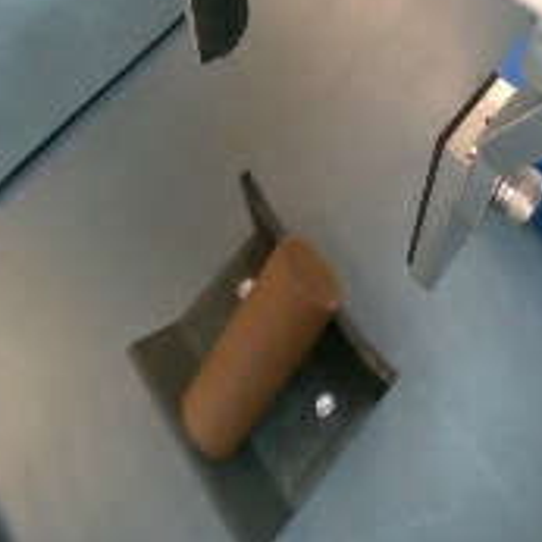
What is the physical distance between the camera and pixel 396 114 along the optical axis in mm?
359

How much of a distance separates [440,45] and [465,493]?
24.4cm

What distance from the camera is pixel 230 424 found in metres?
0.275

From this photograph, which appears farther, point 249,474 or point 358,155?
point 358,155

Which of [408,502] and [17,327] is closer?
[408,502]

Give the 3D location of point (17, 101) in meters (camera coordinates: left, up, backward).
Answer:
(0.188, 0.094, -0.363)

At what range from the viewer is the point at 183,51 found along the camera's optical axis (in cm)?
38.9

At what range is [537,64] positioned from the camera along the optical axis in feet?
0.312

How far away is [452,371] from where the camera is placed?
12.43 inches

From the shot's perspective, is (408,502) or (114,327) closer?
(408,502)

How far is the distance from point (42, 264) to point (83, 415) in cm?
9.0

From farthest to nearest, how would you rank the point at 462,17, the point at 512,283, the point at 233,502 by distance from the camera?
the point at 462,17
the point at 512,283
the point at 233,502

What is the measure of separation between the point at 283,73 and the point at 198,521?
24.7cm

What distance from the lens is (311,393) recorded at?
0.315 m

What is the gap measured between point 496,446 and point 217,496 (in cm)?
17.2

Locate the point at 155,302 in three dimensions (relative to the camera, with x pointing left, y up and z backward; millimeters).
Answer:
(80, -16, -346)

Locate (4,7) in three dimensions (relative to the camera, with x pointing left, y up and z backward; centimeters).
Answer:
(19.0, 14.1, -34.6)

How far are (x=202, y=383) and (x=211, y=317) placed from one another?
0.057 metres

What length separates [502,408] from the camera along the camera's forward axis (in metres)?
0.308

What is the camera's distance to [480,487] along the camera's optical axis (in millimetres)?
299

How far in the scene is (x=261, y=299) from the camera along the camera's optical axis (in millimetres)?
252

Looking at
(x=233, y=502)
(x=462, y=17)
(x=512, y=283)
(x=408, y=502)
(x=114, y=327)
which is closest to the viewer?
(x=233, y=502)

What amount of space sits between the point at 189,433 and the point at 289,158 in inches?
6.41
